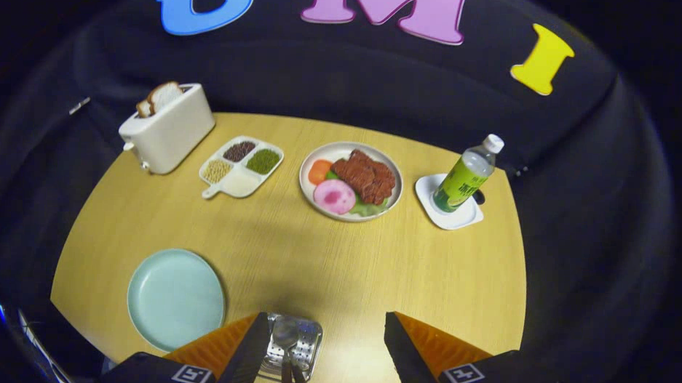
Would the plate at x=336, y=150 make it through a 30 cm-wide passage? Return a boolean. Answer: True
Based on this photo, what's the distance between the white coaster at x=466, y=216 and the plate at x=336, y=150? [cm] Digits only. Answer: 31.6
I need the actual distance from the white toaster at x=161, y=136 to the green bottle at x=472, y=168, not the on-screen one. [cm] Digits only. Answer: 58.6
